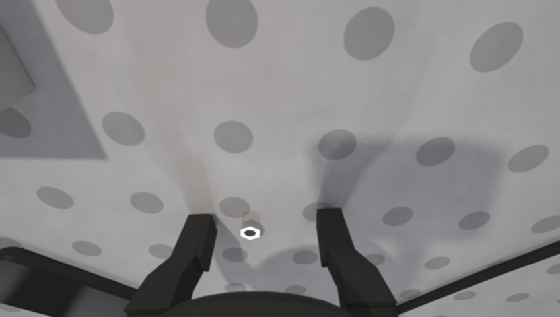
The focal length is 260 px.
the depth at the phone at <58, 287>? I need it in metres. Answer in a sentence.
The depth of the phone at <58, 287> is 0.17m.

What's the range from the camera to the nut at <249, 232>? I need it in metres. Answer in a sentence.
The nut at <249, 232> sits 0.15m from the camera.

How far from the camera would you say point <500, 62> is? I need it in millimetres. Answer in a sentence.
The depth of point <500, 62> is 91mm.

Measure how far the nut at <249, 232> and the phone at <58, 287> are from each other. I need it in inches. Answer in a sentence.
A straight line from the nut at <249, 232> to the phone at <58, 287> would be 5in long.

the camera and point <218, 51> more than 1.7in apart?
Yes

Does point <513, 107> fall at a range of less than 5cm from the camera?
No

